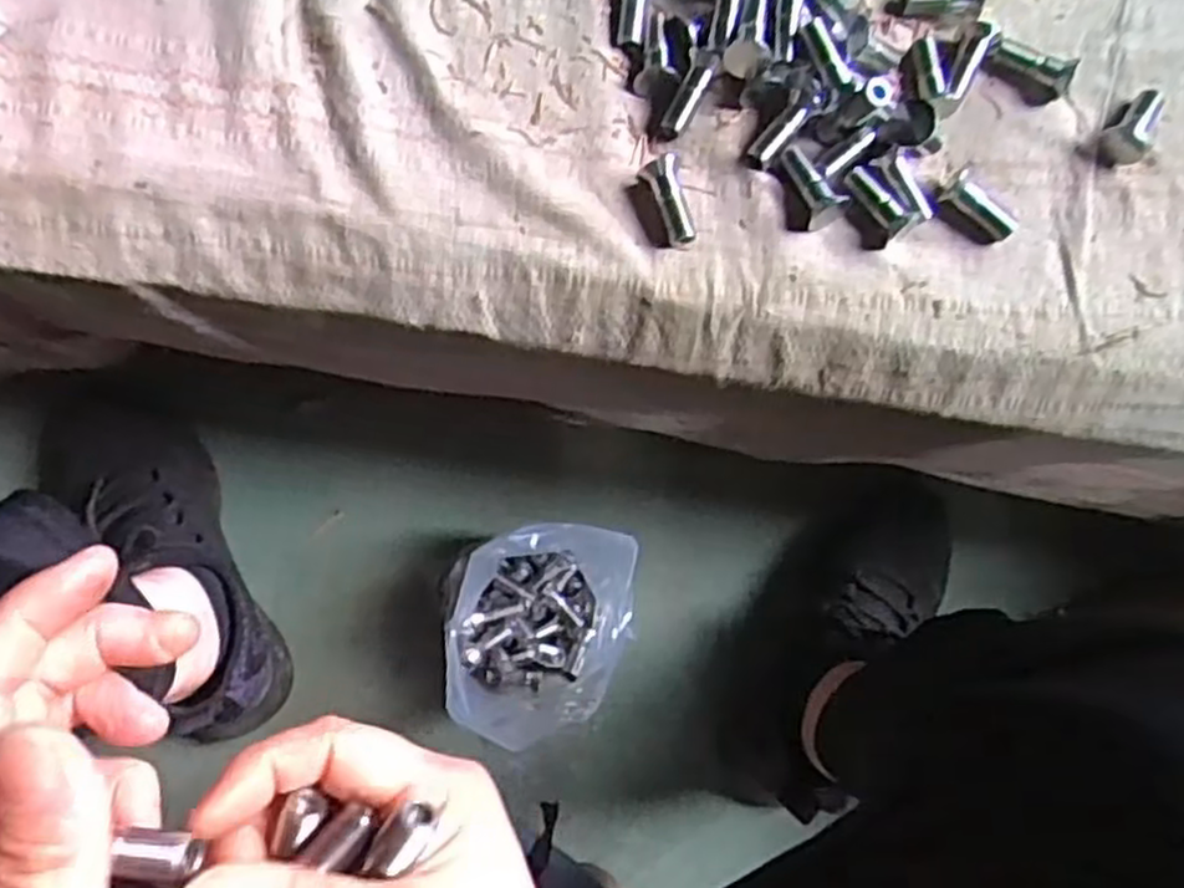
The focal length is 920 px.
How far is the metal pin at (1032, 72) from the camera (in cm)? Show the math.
Edges: (985, 61), (1069, 86)
True size ≈ 4.0 cm
Size in pixels = sqrt((1069 - 985)^2 + (86 - 61)^2) = 88 px
Depth = focal length * true size / size in pixels = 920 * 4.0 / 88 = 41.8 cm
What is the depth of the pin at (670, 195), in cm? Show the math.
Edges: (655, 157), (679, 248)
True size ≈ 3.9 cm
Size in pixels = sqrt((679 - 655)^2 + (248 - 157)^2) = 94 px
Depth = focal length * true size / size in pixels = 920 * 3.9 / 94 = 38.2 cm
